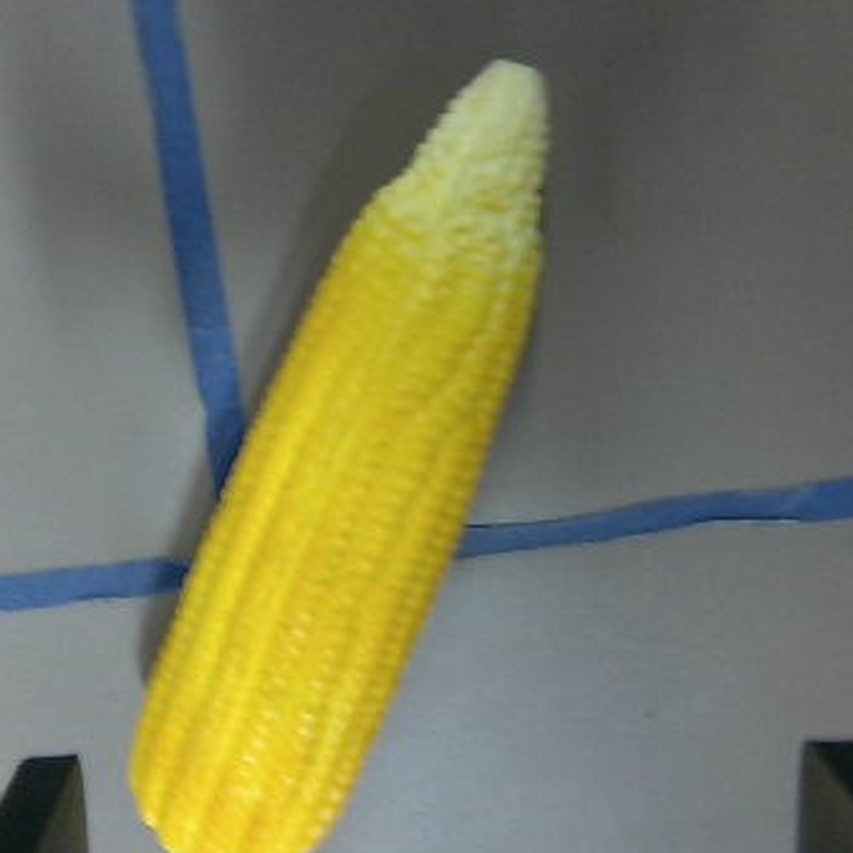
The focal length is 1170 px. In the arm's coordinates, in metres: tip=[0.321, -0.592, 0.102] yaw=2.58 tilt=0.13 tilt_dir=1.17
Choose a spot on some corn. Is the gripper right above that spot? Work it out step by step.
Corn: pixel (349, 503)
Where the gripper would land: (397, 541)
Offset right in the image: about -0.010 m
Offset up in the image: about 0.008 m
Image right, in the arm's axes = (cos(yaw), sin(yaw)) = (cos(2.58), sin(2.58)) = (-0.846, 0.533)
Image up, in the arm's axes = (-sin(yaw), cos(yaw)) = (-0.533, -0.846)
Move = offset right * image right + offset up * image up = -0.010 * (-0.846, 0.533) + 0.008 * (-0.533, -0.846) = (0.004, -0.012) m
Target = tip + move = (0.321, -0.592) + (0.004, -0.012) = (0.325, -0.604) m
Length of the move = sqrt(0.004^2 + (-0.012)^2) = 0.013 m
Lined up (within 0.02 m)? 0.013 < 0.02, so yes
